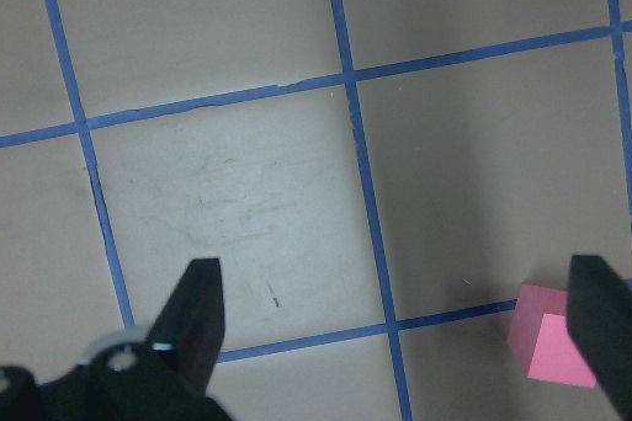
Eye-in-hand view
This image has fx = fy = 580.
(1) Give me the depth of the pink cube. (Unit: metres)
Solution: 0.476
